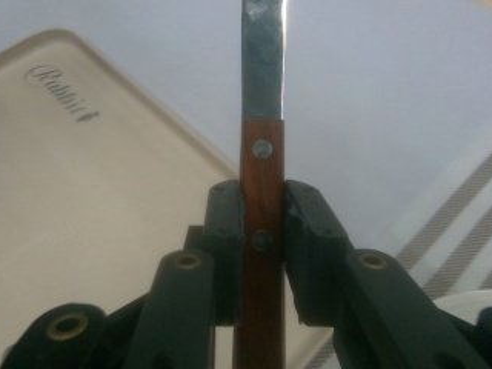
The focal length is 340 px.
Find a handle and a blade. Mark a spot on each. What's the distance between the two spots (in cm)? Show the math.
Handle: pixel (260, 208), depth ≈ 8.8 cm
Blade: pixel (262, 53), depth ≈ 9.0 cm
Gap across the image ≈ 4.2 cm
Depth gap = 9.0 - 8.8 = 0.2 cm
Total distance = sqrt(gap across the image^2 + depth gap^2) = sqrt(4.2^2 + 0.2^2) = 4.2 cm
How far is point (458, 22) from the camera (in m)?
0.324
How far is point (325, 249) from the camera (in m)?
0.070
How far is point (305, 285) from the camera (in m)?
0.072
